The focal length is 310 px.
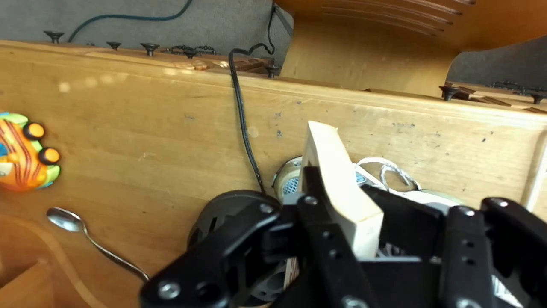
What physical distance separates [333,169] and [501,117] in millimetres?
339

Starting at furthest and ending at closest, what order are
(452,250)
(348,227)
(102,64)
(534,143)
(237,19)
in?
(237,19), (102,64), (534,143), (348,227), (452,250)

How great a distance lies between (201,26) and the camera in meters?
1.150

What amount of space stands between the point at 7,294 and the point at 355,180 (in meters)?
0.625

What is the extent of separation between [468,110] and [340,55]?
38.8 cm

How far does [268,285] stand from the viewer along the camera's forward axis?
41.9 centimetres

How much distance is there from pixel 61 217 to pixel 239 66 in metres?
0.498

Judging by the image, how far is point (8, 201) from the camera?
55.5cm

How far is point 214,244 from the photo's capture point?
100mm

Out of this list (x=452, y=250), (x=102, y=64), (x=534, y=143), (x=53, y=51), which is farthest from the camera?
(x=53, y=51)

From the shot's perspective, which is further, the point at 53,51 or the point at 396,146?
the point at 53,51

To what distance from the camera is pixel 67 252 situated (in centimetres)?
57.3

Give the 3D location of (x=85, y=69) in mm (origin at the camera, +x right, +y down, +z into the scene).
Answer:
(-273, -124, 451)

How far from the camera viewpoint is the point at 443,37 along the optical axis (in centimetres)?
56.4

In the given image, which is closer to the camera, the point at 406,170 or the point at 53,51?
the point at 406,170

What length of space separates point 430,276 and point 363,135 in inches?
13.49

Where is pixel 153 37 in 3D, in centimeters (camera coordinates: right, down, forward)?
(-46.7, -45.1, 120.0)

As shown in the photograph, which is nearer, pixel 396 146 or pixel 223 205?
pixel 396 146

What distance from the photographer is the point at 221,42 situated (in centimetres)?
115.4

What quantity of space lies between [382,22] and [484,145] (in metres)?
0.312

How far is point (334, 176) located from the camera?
0.482 ft

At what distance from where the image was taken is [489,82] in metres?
1.048

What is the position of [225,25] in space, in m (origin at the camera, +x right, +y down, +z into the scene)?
(-0.181, -0.467, 1.133)
